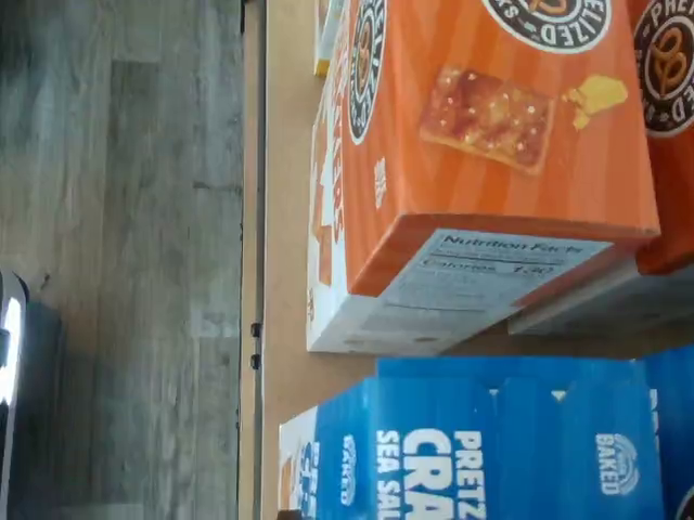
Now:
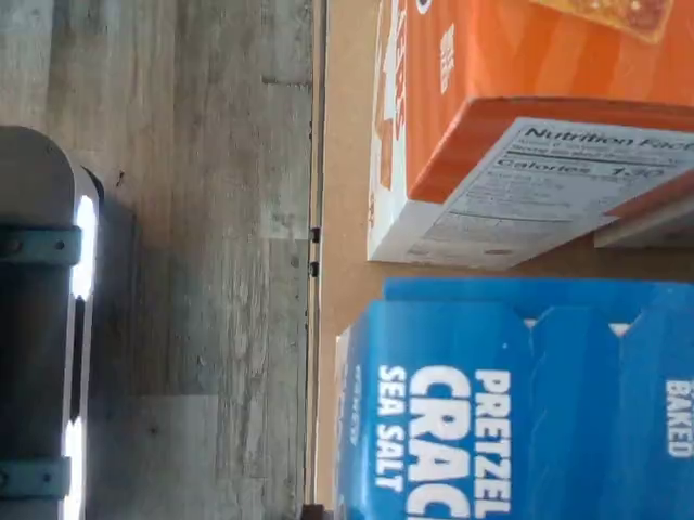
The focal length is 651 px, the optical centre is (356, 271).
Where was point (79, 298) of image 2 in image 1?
[4, 401]
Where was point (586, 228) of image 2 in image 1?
[497, 316]
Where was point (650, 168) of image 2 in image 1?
[542, 266]
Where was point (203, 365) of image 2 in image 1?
[128, 472]
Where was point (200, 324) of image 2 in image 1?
[125, 428]
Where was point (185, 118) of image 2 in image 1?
[115, 221]
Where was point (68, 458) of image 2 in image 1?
out of view
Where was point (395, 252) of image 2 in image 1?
[333, 343]
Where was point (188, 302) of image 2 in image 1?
[113, 406]
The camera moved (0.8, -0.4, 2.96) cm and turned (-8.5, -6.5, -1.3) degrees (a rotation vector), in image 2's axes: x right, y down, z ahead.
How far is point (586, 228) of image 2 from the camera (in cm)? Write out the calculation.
Same point in image 1: (497, 316)
Lens distortion: small
Corrected for the turn = (497, 316) rotated by (8.5, 6.5, 1.3) degrees = (577, 223)
Shift in x = 577 − 586 = -9 px, too small to triangulate
Estimated depth ≈ 22.2 cm
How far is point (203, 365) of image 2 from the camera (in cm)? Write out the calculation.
Same point in image 1: (128, 472)
Lens distortion: small
Corrected for the turn = (128, 472) rotated by (8.5, 6.5, 1.3) degrees = (211, 361)
Shift in x = 211 − 203 = 8 px, too small to triangulate
Estimated depth ≈ 99.6 cm
